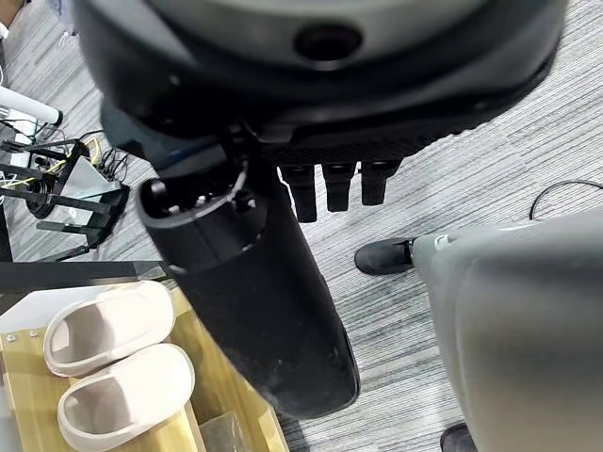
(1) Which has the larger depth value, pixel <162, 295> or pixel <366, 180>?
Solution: pixel <162, 295>
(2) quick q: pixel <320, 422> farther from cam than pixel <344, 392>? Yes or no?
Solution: yes
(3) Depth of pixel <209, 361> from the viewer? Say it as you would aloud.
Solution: twenty-two inches
